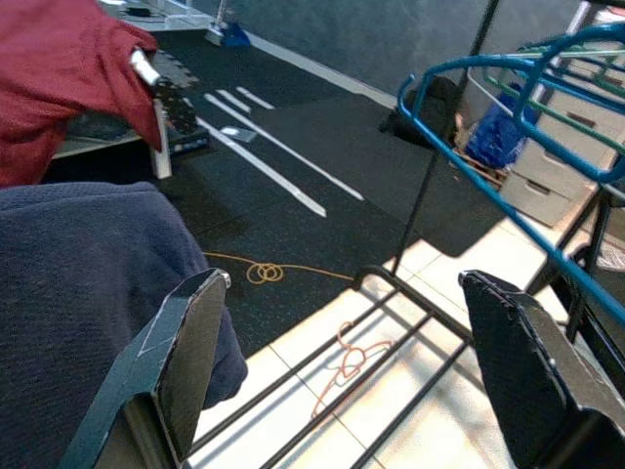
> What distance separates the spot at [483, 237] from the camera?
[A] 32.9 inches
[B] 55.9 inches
[B] 55.9 inches
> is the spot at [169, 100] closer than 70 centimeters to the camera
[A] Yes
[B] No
[B] No
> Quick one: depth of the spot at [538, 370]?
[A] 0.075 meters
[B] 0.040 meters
[A] 0.075 meters
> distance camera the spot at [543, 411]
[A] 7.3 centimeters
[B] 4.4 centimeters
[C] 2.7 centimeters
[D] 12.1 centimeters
[A] 7.3 centimeters
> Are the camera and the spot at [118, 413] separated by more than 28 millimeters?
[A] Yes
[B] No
[A] Yes
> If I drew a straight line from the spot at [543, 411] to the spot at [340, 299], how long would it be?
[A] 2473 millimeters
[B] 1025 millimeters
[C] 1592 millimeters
[B] 1025 millimeters
